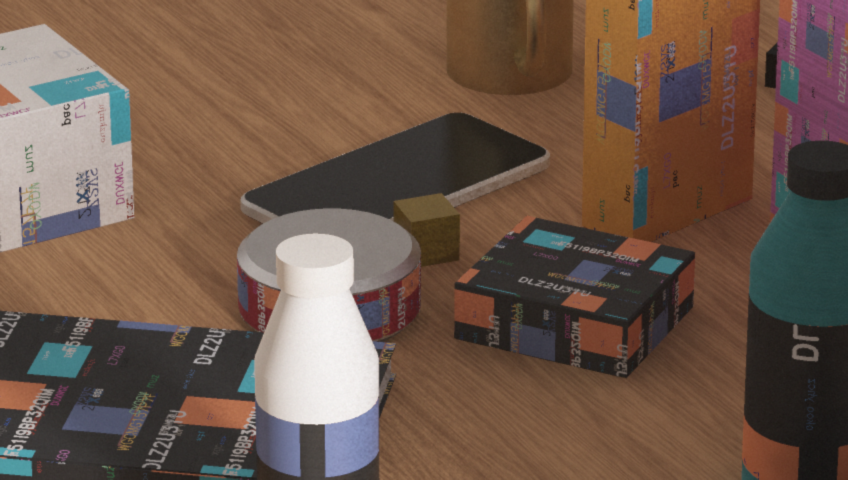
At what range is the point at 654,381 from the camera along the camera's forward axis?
1.70m

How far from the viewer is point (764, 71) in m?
2.00

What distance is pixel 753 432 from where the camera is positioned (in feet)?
5.20

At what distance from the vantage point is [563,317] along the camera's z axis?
1.70 metres

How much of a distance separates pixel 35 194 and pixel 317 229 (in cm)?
14.8

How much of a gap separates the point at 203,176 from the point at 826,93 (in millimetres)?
334

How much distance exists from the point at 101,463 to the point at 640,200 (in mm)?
336

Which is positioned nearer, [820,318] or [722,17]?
[820,318]

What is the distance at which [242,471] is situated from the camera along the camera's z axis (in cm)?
159.4

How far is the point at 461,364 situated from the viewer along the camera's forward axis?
1.71 meters

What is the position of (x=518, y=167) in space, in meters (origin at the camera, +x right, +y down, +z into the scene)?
(0.047, -0.036, 1.880)

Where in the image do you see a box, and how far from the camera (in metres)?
(574, 296), 1.707 metres

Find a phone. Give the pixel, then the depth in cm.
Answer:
(406, 170), 187.7 cm

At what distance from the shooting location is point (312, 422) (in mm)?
1472

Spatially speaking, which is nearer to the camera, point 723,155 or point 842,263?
point 842,263

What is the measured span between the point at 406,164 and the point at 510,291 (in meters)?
0.19

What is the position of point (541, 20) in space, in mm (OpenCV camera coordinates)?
(60, -112, 1922)

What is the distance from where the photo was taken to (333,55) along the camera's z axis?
6.641ft

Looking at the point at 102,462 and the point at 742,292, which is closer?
the point at 102,462
